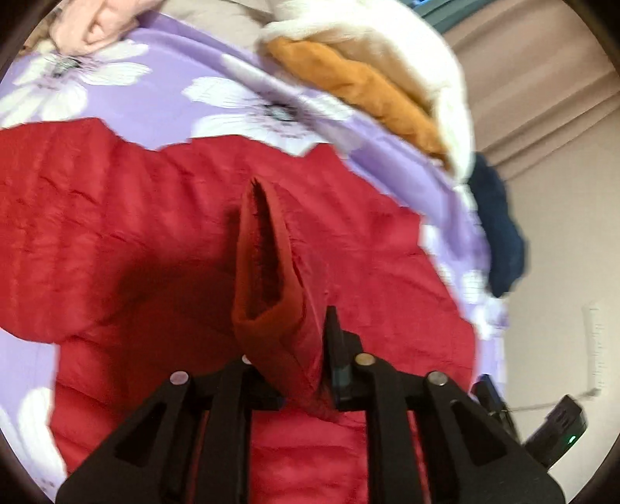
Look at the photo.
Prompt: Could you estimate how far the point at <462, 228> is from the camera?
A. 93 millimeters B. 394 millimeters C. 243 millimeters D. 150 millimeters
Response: B

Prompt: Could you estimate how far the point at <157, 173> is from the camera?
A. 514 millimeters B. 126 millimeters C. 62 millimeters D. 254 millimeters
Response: B

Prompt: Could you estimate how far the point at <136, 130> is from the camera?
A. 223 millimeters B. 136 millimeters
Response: B

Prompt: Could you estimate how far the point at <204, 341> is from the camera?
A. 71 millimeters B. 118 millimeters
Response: B

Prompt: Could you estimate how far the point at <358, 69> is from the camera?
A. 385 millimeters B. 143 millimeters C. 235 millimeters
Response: C

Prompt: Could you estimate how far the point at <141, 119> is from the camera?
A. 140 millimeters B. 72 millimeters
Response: A

